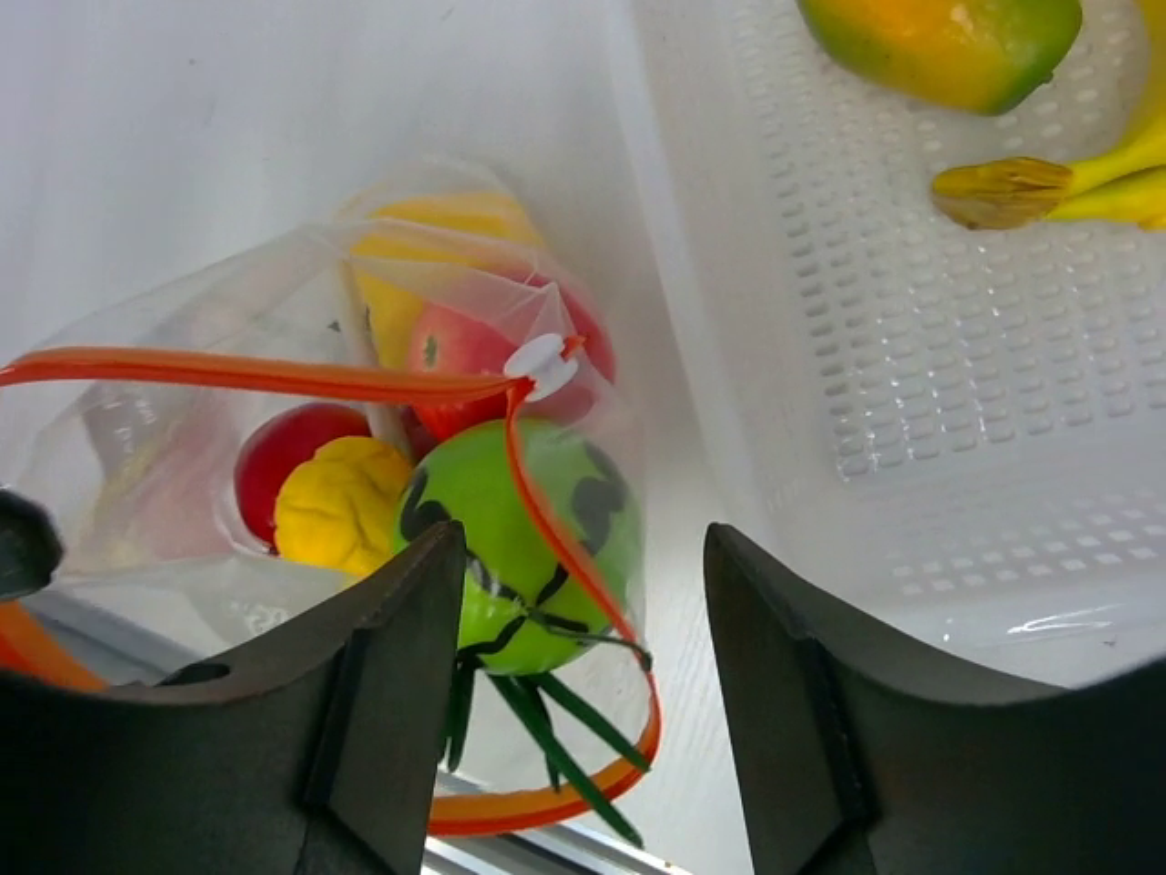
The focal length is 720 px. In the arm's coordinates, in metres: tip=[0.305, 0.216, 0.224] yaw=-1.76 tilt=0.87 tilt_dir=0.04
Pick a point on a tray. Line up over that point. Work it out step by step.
Tray: pixel (875, 329)
Going straight down, the gripper lands at: (698, 472)
Error right in the image ~ 0.082 m
Error up in the image ~ 0.067 m
Image right, in the arm's axes = (cos(yaw), sin(yaw)) = (cos(-1.76), sin(-1.76)) = (-0.188, -0.982)
Image up, in the arm's axes = (-sin(yaw), cos(yaw)) = (0.982, -0.188)
Move = error right * image right + error up * image up = 0.082 * (-0.188, -0.982) + 0.067 * (0.982, -0.188) = (0.050, -0.093) m
Target = tip + move = (0.305, 0.216) + (0.050, -0.093) = (0.355, 0.123) m
Length of the move = sqrt(0.050**2 + (-0.093)**2) = 0.106 m
Lined up before the move (within 0.02 m)? 0.106 >= 0.02, so no
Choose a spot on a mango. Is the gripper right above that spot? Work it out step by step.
Mango: pixel (939, 41)
Going straight down, the gripper lands at: (698, 472)
Error right in the image ~ 0.097 m
Error up in the image ~ 0.163 m
Image right, in the arm's axes = (cos(yaw), sin(yaw)) = (cos(-1.76), sin(-1.76)) = (-0.188, -0.982)
Image up, in the arm's axes = (-sin(yaw), cos(yaw)) = (0.982, -0.188)
Move = error right * image right + error up * image up = 0.097 * (-0.188, -0.982) + 0.163 * (0.982, -0.188) = (0.142, -0.126) m
Target = tip + move = (0.305, 0.216) + (0.142, -0.126) = (0.447, 0.090) m
Length of the move = sqrt(0.142**2 + (-0.126)**2) = 0.190 m
Lined up (within 0.02 m)? 0.190 >= 0.02, so no
